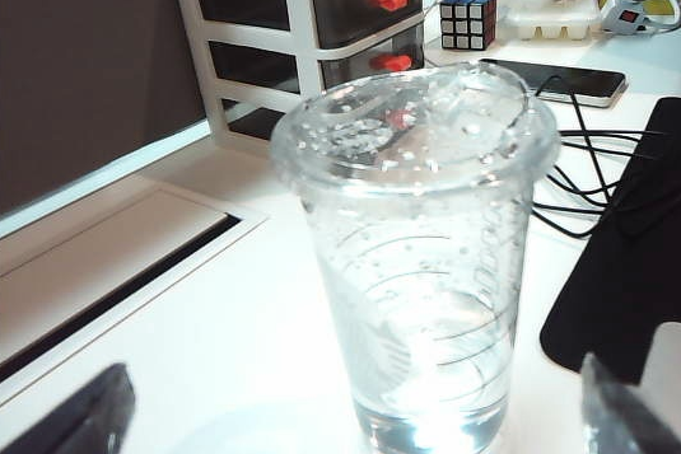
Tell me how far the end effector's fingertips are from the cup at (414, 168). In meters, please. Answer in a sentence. The cup at (414, 168) lies roughly 0.079 meters from the fingertips.
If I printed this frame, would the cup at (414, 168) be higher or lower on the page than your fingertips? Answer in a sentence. The cup at (414, 168) is higher in the frame.
